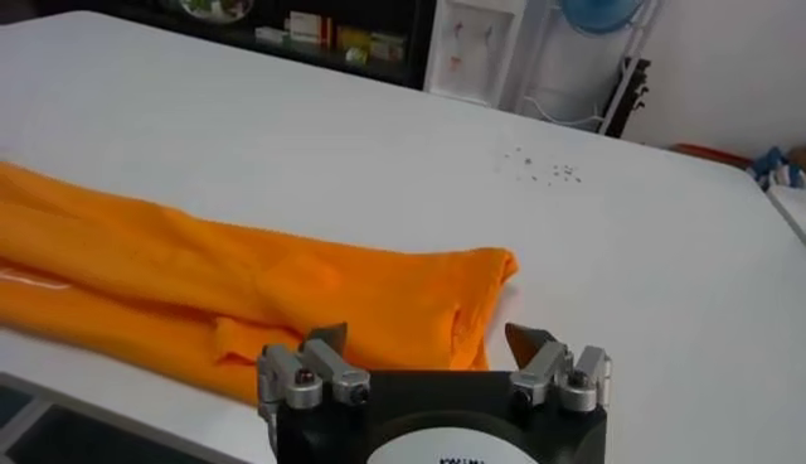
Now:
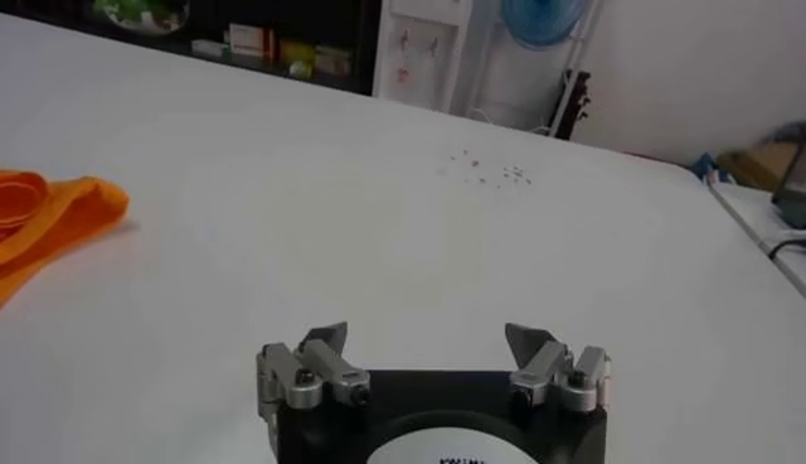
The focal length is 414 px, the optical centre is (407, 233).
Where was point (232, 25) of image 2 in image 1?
[292, 13]
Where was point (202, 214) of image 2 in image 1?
[289, 204]
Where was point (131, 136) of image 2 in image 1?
[225, 132]
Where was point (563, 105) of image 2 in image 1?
[619, 94]
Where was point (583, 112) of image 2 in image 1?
[640, 102]
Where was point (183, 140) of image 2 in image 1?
[268, 136]
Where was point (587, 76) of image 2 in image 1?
[647, 64]
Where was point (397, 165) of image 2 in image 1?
[454, 162]
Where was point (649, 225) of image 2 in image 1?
[694, 226]
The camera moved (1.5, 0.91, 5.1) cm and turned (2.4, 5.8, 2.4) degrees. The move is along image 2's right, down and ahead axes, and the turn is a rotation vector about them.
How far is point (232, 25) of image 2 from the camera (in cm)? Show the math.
In image 1: (292, 13)
Lens distortion: small
Corrected for the turn = (292, 13) rotated by (-2.4, -5.8, -2.4) degrees = (239, 33)
Shift in y = 33 - 25 = 8 px, too small to triangulate
Depth by eye ~ 171.3 cm
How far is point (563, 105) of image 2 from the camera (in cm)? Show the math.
In image 1: (619, 94)
Lens distortion: small
Corrected for the turn = (619, 94) rotated by (-2.4, -5.8, -2.4) degrees = (561, 111)
Shift in y = 111 - 105 = 6 px, too small to triangulate
Depth by eye ~ 149.7 cm
